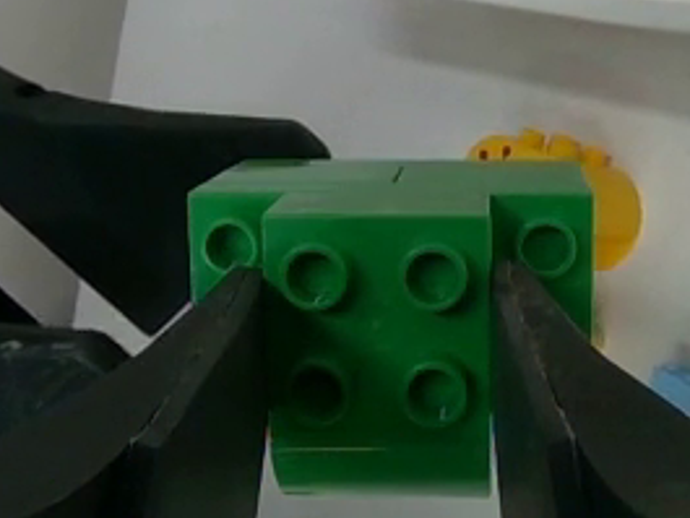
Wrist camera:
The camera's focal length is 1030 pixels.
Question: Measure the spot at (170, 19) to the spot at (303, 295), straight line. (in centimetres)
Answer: It comes to 53.9 cm.

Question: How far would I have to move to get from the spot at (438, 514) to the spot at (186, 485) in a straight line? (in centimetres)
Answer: It comes to 35.0 cm.

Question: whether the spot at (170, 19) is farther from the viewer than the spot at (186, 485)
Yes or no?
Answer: yes

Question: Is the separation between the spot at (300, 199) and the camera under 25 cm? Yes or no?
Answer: yes

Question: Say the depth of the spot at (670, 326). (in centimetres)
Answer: That's 34.0 cm.

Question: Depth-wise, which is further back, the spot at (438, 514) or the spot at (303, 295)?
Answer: That's the spot at (438, 514).

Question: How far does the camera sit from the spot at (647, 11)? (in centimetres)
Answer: About 23.6 cm.

